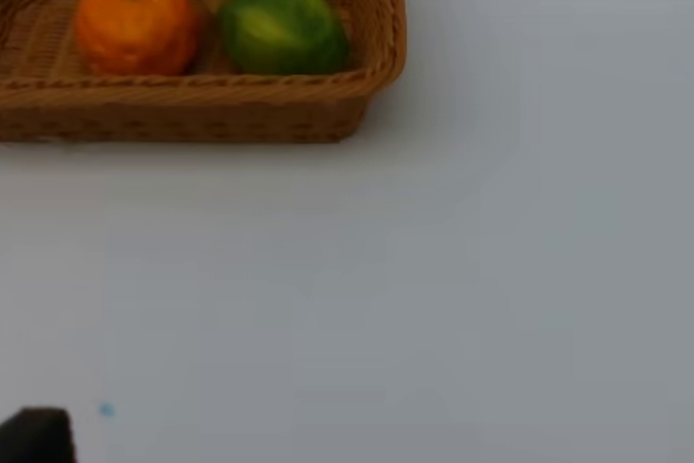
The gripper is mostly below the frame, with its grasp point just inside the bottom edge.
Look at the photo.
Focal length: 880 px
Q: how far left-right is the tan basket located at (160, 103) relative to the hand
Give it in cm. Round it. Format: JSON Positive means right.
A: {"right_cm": -12}
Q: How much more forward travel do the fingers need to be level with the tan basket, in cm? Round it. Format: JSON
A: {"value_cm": 37}
